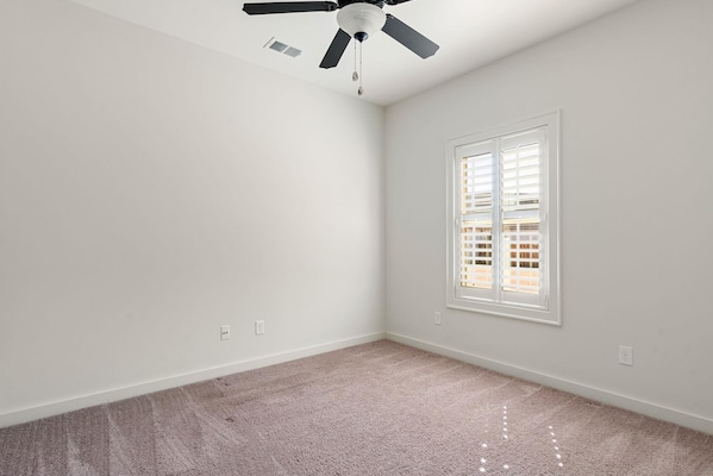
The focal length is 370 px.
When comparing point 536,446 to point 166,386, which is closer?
point 536,446

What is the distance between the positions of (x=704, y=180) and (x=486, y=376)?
208cm

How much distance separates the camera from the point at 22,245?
7.84 feet

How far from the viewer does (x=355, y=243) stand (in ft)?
13.9

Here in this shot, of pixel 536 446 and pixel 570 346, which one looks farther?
pixel 570 346

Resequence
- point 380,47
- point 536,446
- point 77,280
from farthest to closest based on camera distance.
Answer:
point 380,47 → point 77,280 → point 536,446

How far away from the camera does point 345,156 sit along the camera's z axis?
417cm

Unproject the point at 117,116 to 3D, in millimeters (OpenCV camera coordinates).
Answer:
(-1774, -904, 2748)

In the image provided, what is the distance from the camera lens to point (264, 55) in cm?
329

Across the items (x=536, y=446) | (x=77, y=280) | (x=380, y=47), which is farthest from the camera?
(x=380, y=47)

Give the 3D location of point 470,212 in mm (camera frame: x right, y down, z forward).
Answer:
(1105, -247, 3602)

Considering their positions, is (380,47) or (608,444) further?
(380,47)

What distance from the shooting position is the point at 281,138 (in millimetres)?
3643

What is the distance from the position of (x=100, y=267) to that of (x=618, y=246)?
3.72m

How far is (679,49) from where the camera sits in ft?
7.88

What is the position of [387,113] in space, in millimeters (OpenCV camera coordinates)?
(375, -1514, 4534)

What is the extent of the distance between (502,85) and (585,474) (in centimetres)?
295

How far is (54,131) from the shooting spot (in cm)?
251

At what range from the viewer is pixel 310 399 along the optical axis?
110 inches

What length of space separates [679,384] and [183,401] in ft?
11.1

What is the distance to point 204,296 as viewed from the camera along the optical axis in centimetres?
314

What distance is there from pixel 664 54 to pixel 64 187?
4.12 m

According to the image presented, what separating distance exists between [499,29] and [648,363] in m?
2.63
